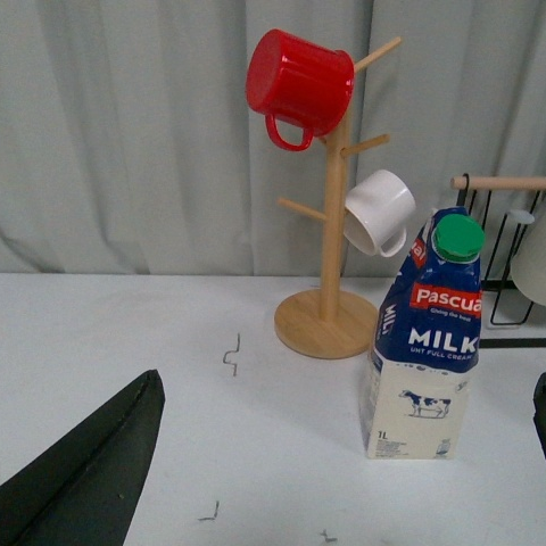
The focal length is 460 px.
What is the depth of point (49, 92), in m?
0.468
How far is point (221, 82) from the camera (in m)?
0.477
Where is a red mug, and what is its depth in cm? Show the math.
Pixel: (300, 82)
Opposite edges: (278, 145), (312, 43)
Apparent span = √((312 - 278)² + (145 - 43)²) = 108 px
Physical span ≈ 8.4 cm
Depth = focal length × physical span / apparent span = 460 × 8.4 / 108 = 35.8 cm
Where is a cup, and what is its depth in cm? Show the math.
Pixel: (379, 205)
Opposite edges: (366, 252), (389, 172)
Apparent span = √((389 - 366)² + (252 - 172)²) = 83 px
Physical span ≈ 9.0 cm
Depth = focal length × physical span / apparent span = 460 × 9.0 / 83 = 49.9 cm
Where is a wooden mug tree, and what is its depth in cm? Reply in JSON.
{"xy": [325, 323], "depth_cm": 52.7}
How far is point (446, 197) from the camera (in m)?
0.558
